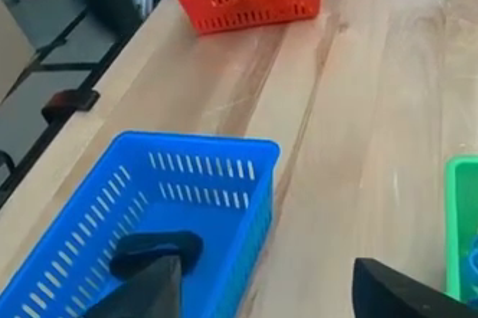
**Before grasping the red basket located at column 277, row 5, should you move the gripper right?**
Yep

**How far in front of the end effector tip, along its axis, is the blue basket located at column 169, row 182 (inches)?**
Around 7.9 in

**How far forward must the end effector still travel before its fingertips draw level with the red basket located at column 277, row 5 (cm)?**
Around 38.3 cm

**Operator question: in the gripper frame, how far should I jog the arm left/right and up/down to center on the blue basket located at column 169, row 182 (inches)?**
1.9 in left / 1.9 in down

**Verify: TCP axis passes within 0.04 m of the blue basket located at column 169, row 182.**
Nope

